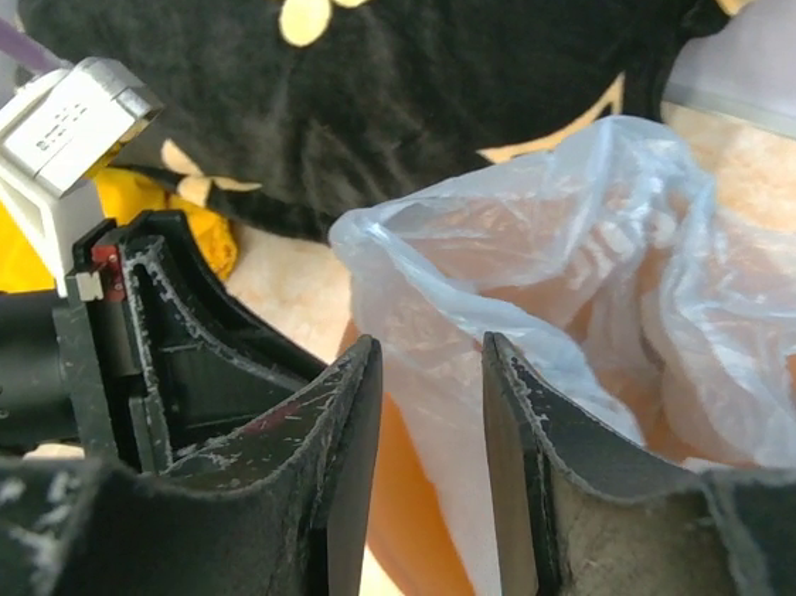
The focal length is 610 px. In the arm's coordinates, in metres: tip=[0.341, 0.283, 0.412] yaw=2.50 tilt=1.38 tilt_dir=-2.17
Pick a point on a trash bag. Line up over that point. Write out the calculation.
Trash bag: at (574, 249)
Where the gripper would land: (543, 518)
Error right in the image ≈ 0.039 m
Error up in the image ≈ 0.088 m
Image right, in the arm's axes = (cos(yaw), sin(yaw)) = (cos(2.50), sin(2.50)) = (-0.801, 0.598)
Image up, in the arm's axes = (-sin(yaw), cos(yaw)) = (-0.598, -0.801)
Move = error right * image right + error up * image up = 0.039 * (-0.801, 0.598) + 0.088 * (-0.598, -0.801) = (-0.084, -0.047) m
New position = tip + move = (0.341, 0.283) + (-0.084, -0.047) = (0.257, 0.236) m
Distance to move = sqrt((-0.084)^2 + (-0.047)^2) = 0.096 m
Lined up to begin with (within 0.02 m)? 0.096 >= 0.02, so no
